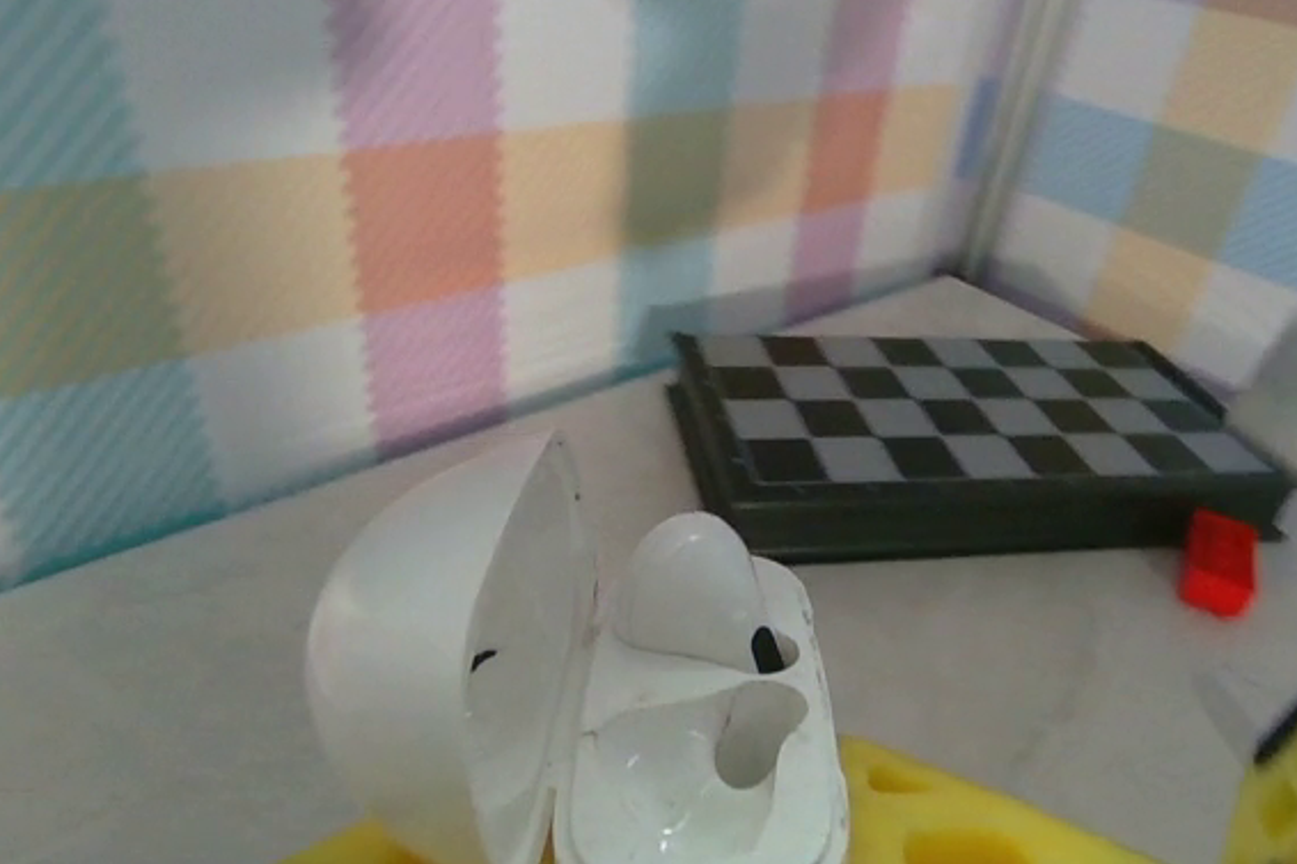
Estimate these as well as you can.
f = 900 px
To pick up the red block seen at <1217, 562>, how wide is it across? Tell me briefly. 3.8 cm
Compare the depth of the checkerboard seen at <965, 441> and the white charging case seen at <695, 853>. Which is farther? Tell me briefly. Probably the checkerboard.
